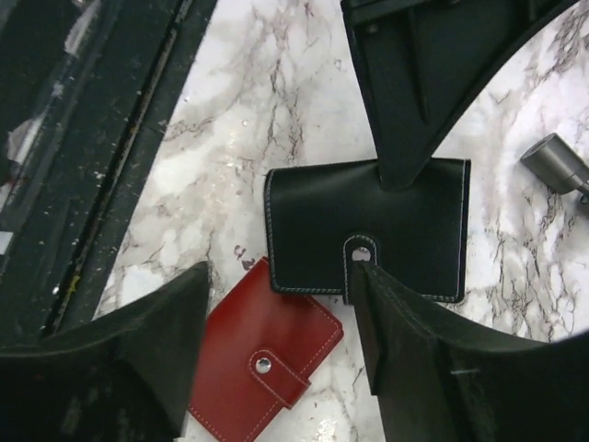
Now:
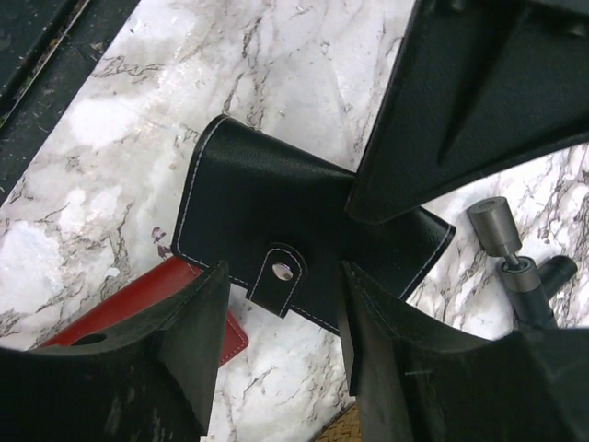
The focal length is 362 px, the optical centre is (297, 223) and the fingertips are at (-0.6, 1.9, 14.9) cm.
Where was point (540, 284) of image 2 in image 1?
out of view
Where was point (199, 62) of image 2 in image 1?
[240, 106]
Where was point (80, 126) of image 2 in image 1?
[162, 181]
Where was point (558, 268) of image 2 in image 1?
out of view
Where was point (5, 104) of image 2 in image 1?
[107, 183]
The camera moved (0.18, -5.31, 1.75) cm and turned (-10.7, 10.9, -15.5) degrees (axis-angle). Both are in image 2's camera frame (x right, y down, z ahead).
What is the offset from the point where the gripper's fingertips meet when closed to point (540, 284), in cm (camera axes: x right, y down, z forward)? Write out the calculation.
Match in image 1: out of view, so can't triangulate
Depth ≈ 27.2 cm
Right of the camera ≈ 18.5 cm
Down from the camera ≈ 4.7 cm
Offset = (right, down, depth) − fingertips = (18.5, 4.7, 27.2) − (-0.6, 1.9, 14.9) = (19.1, 2.8, 12.3) cm
Between the fingers? no
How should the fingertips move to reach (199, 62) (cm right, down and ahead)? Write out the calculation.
Match in image 1: (240, 106)
Lens distortion: small
With the camera's turn undone = (240, 106) rotated by (10.7, -10.9, 15.5) degrees = (207, -4)
Shift in y = -4 − 62 = -66 px
Pixels from centre = -4 − 223 = -227 px
Depth = (focal length × move down − pixels from centre × move ahead) / shift = (362 × (-5.31) − (-227) × 1.75) / (-66) = (-1922.22 − (-397.25)) / (-66) = -1524.97 / (-66) = 23.1 cm
Right of the camera ≈ -6.3 cm
Down from the camera ≈ -10.4 cm
Offset = (right, down, depth) − fingertips = (-6.3, -10.4, 23.1) − (-0.6, 1.9, 14.9) = (-5.7, -12.3, 8.2) cm
Between the fingers? no
